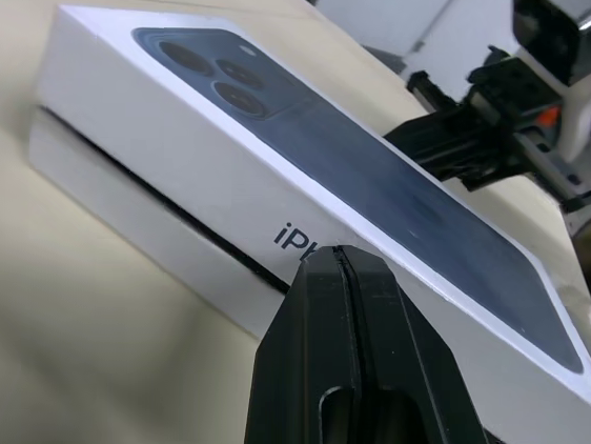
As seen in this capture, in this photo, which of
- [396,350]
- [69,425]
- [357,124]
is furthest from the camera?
[357,124]

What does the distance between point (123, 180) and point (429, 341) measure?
91mm

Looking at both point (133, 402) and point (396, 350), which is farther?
point (133, 402)

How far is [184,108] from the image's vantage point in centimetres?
10.2

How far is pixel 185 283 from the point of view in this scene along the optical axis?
12.3 centimetres

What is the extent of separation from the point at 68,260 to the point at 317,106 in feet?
0.34

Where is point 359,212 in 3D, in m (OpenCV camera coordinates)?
(0.017, -0.003, 0.108)

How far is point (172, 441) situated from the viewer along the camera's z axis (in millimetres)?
91

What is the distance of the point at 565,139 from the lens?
0.20 metres

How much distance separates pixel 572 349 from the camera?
4.85 inches

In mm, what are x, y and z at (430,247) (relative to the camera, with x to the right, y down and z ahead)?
(38, 7, 117)

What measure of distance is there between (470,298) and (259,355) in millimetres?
66

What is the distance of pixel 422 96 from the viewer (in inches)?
9.34

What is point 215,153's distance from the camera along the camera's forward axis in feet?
0.34

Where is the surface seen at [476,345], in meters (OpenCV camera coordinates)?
(0.046, 0.032, 0.105)

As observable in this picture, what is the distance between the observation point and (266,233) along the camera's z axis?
107 mm

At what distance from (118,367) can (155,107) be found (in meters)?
0.06

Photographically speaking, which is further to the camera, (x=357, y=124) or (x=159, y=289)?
(x=357, y=124)

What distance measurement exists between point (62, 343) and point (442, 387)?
8.2 cm

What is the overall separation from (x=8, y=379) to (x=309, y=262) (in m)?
0.07

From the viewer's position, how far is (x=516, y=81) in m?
0.20

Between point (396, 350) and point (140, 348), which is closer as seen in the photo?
point (396, 350)

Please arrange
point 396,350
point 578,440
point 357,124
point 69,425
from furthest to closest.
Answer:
1. point 357,124
2. point 578,440
3. point 69,425
4. point 396,350
